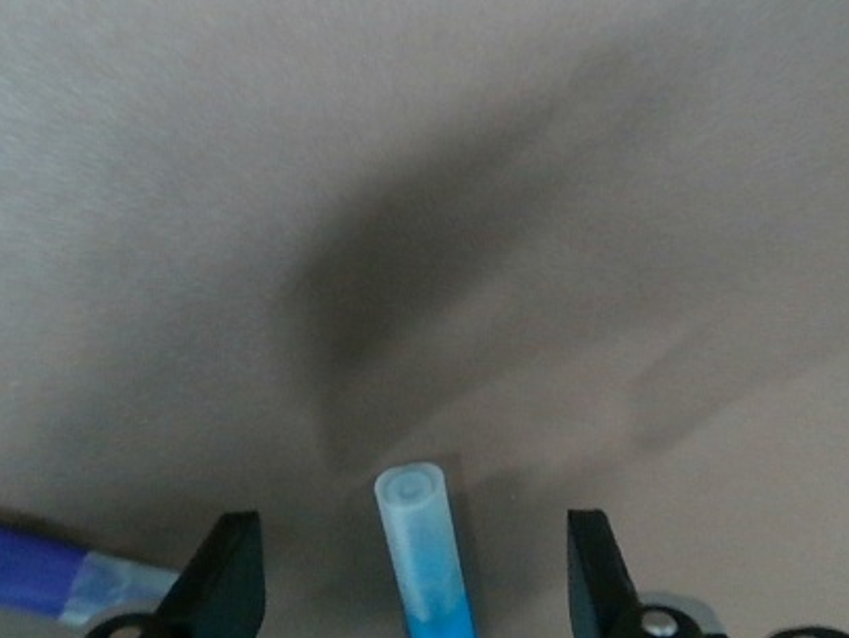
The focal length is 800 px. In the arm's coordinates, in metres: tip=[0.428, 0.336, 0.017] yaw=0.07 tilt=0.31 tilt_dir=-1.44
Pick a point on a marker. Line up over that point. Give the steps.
Marker: pixel (437, 612)
Where the gripper would land: (414, 510)
Error right in the picture ≈ 0.004 m
Error up in the picture ≈ -0.028 m
Picture right, in the arm's axes = (cos(yaw), sin(yaw)) = (cos(0.07), sin(0.07)) = (0.998, 0.070)
Picture up, in the arm's axes = (-sin(yaw), cos(yaw)) = (-0.070, 0.998)
Move = error right × picture right + error up × picture up = 0.004 × (0.998, 0.070) + (-0.028) × (-0.070, 0.998) = (0.006, -0.028) m
Goal = tip + move = (0.428, 0.336) + (0.006, -0.028) = (0.434, 0.308) m
Distance to move = √(0.006² + (-0.028)²) = 0.029 m
Lined up already (within 0.02 m)? 0.029 ≥ 0.02, so no
